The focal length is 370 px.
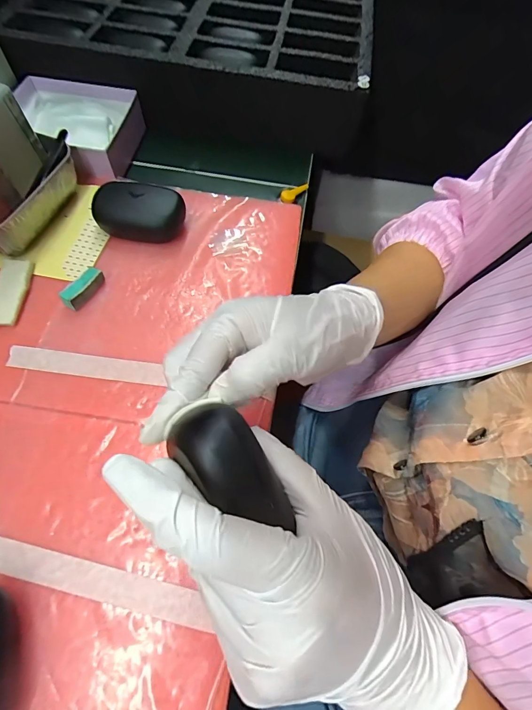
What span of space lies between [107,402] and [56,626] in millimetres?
146

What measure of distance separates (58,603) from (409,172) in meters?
0.903

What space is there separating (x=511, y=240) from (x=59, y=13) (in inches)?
20.31

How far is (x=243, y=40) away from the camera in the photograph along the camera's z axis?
16.37 inches

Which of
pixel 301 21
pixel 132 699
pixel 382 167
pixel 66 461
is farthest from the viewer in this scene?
pixel 382 167

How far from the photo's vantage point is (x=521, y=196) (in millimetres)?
218

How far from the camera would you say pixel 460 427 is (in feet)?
0.660

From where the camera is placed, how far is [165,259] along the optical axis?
36.0 centimetres

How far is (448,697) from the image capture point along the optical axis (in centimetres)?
15.1

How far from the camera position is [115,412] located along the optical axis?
11.41 inches

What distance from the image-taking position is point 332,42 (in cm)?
43.6

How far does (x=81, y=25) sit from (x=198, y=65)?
151mm

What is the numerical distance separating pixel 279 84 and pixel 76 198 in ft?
0.807

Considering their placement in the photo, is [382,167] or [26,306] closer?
[26,306]

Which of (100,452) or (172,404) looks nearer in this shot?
(172,404)

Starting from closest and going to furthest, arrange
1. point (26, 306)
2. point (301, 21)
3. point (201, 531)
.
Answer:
point (201, 531) < point (26, 306) < point (301, 21)

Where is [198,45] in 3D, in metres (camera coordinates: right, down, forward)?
(-0.074, -0.339, 0.404)

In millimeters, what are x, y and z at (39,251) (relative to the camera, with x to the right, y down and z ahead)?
(-216, -98, 351)

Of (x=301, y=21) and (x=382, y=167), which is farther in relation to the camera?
(x=382, y=167)

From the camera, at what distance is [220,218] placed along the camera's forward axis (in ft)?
1.279

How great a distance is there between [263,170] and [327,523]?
405 mm

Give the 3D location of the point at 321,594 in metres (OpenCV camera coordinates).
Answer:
(0.018, 0.080, 0.123)

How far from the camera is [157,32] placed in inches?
16.14
